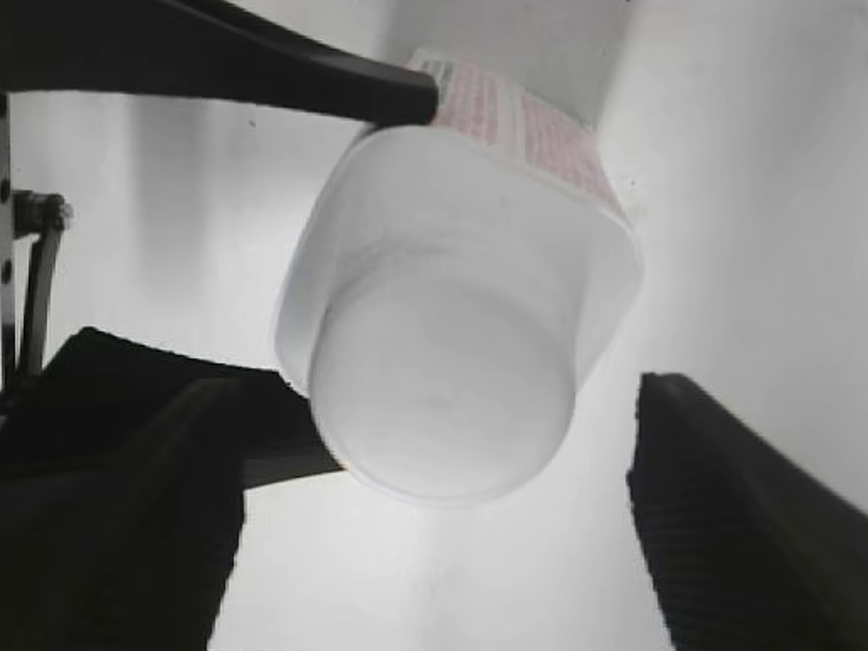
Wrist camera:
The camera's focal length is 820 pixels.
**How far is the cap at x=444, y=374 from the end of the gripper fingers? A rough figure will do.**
1 centimetre, roughly.

